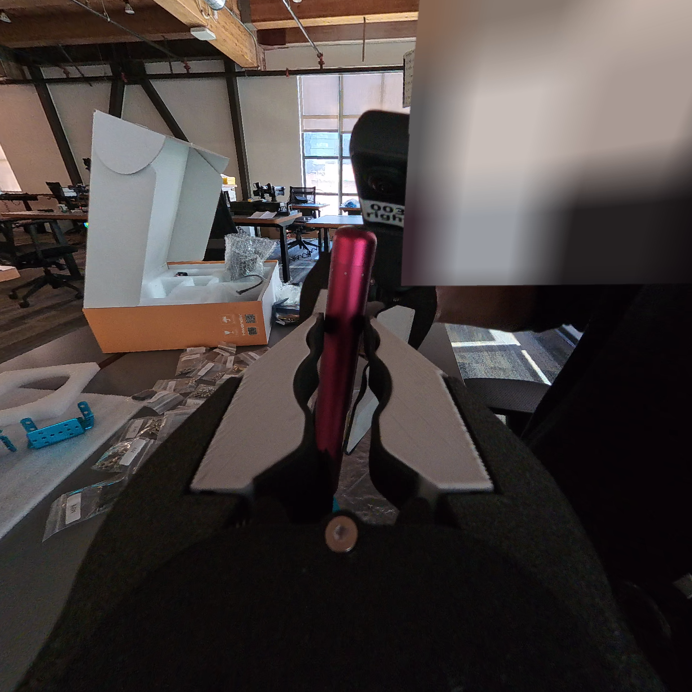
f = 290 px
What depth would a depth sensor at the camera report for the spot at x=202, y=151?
about 63.9 cm
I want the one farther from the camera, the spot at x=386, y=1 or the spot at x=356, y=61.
the spot at x=356, y=61
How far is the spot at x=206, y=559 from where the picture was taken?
about 4.8 cm
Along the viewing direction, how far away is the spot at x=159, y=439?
about 33.8 cm
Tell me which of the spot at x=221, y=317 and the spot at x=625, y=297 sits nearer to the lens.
the spot at x=625, y=297
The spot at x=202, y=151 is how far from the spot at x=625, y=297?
about 78.5 cm
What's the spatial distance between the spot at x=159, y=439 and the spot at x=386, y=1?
about 605.7 cm
